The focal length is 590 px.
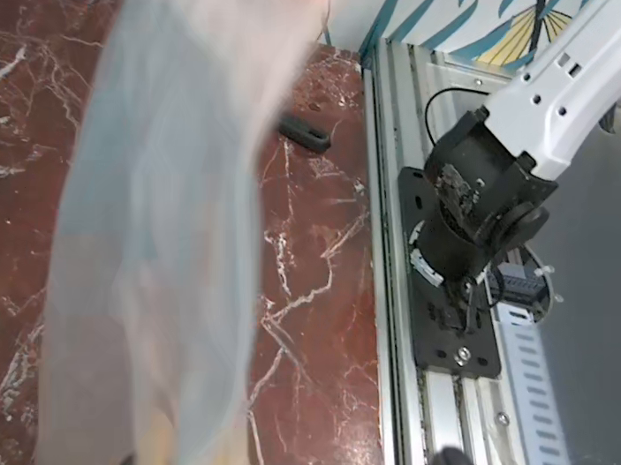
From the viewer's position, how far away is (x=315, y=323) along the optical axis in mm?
491

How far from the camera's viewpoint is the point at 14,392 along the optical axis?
1.309ft

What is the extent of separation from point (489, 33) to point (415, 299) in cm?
39.1

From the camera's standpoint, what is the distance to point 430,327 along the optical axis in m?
0.507

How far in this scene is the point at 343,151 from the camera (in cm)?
61.1

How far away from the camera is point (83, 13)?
2.046ft

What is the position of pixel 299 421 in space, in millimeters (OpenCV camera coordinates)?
(-9, 121, 443)

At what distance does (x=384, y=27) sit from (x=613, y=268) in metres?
0.365

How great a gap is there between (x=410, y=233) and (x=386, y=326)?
0.091 metres

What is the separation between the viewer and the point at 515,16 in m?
0.721

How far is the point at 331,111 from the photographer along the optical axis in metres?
0.640

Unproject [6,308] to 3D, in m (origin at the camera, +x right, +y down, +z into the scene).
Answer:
(-0.216, 0.048, 0.426)

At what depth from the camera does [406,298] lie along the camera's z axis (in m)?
0.528

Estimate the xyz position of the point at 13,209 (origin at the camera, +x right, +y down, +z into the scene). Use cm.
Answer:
(-23.8, -1.9, 47.0)

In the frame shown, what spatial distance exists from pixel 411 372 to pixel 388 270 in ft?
0.292

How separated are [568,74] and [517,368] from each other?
23.6cm

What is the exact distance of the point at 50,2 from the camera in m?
0.619
